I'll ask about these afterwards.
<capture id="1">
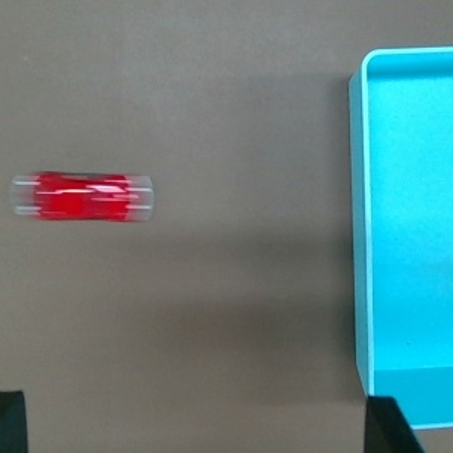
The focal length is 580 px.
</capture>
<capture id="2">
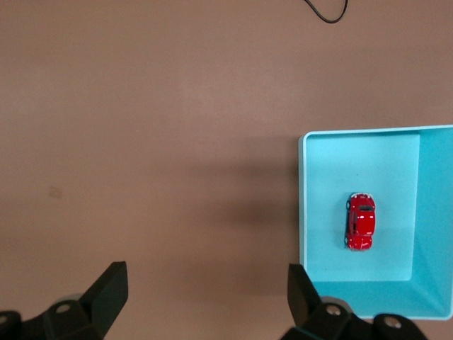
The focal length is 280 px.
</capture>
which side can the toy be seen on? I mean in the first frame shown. left
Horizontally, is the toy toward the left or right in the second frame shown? right
